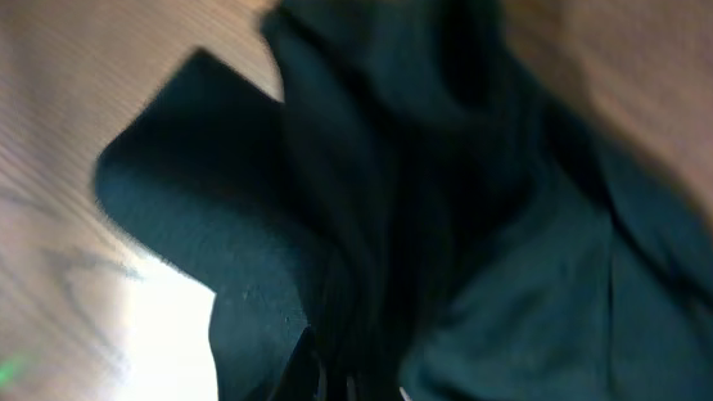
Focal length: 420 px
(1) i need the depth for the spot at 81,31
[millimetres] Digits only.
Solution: 247
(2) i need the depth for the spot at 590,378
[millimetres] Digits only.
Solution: 247
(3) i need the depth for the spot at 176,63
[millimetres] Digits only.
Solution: 245
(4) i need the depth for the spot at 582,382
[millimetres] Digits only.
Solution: 248
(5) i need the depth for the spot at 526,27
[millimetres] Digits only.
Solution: 222
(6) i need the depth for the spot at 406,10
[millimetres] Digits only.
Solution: 219
